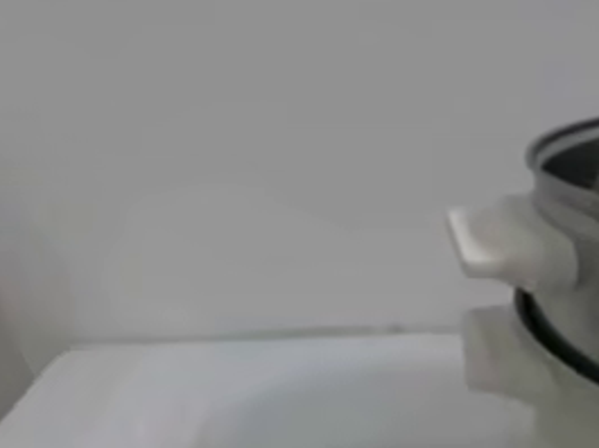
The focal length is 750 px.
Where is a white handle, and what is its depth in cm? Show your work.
Pixel: (516, 250)
Edge pixels: (459, 260), (567, 235)
Size in the image = sqrt((567 - 459)**2 + (260 - 235)**2) = 111 px
Actual size ~ 4.4 cm
Distance = focal length * actual size / size in the image = 750 * 4.4 / 111 = 29.7 cm
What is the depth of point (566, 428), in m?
0.33
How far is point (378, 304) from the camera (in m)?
0.70
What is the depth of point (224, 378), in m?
0.65
